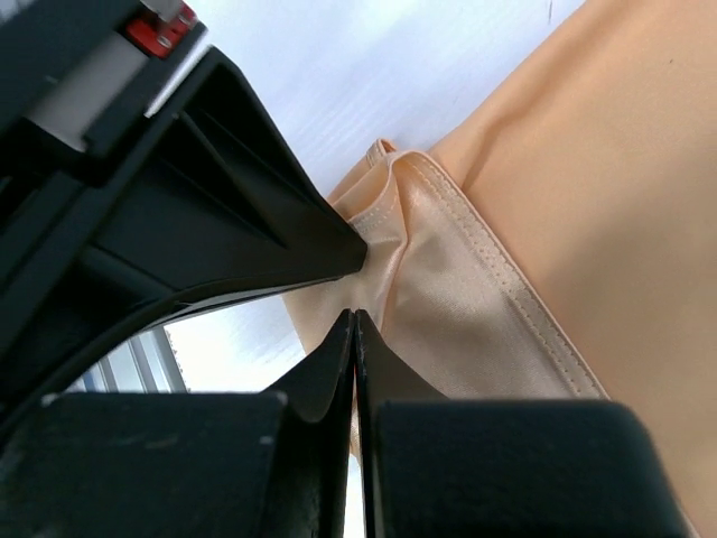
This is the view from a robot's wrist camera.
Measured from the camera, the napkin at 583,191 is 0.13 m away.
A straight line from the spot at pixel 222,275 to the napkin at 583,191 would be 0.11 m long.
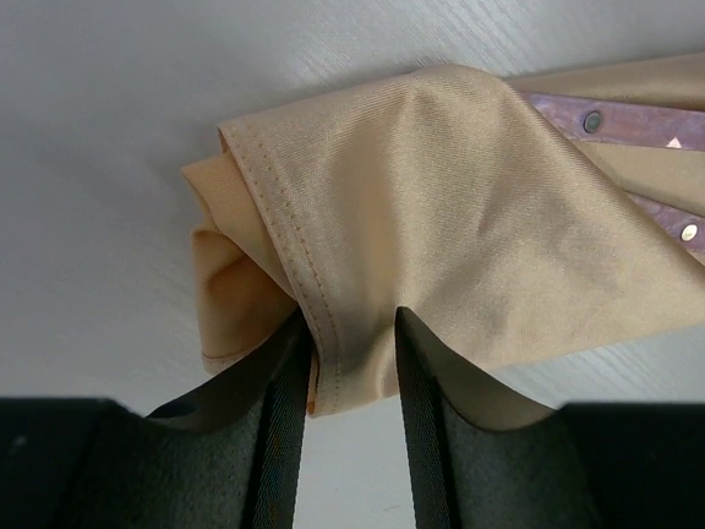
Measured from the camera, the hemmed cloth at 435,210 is 0.14 m away.
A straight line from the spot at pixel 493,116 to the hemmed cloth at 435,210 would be 0.03 m long.
